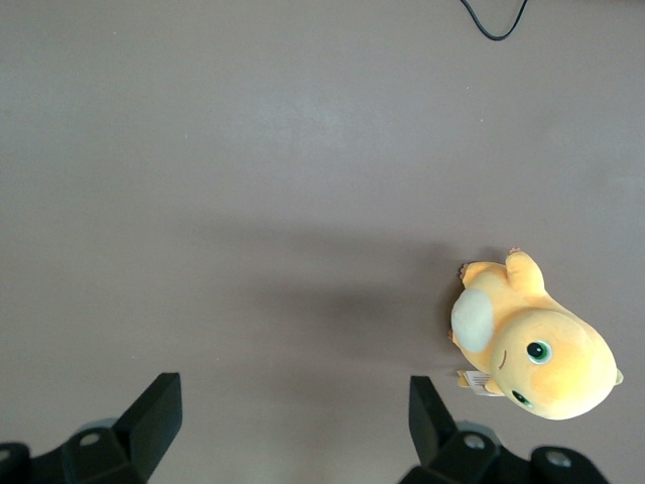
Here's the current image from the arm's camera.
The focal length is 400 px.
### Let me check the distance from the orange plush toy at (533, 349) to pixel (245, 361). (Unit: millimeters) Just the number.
397

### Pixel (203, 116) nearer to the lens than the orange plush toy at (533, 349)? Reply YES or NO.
NO.

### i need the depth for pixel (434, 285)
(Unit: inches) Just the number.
23.2

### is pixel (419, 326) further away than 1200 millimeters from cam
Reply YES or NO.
NO.

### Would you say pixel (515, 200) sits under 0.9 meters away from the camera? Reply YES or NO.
YES.

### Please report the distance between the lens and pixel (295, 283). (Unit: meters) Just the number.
0.589

